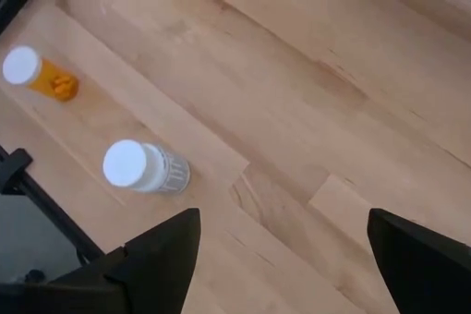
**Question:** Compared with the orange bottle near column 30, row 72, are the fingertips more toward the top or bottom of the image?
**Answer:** Bottom.

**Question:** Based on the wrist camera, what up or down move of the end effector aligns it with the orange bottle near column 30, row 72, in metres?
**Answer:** Up 0.039 m.

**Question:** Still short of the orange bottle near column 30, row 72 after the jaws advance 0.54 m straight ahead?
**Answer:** No.

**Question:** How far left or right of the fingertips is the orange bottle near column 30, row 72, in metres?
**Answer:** Left 0.268 m.

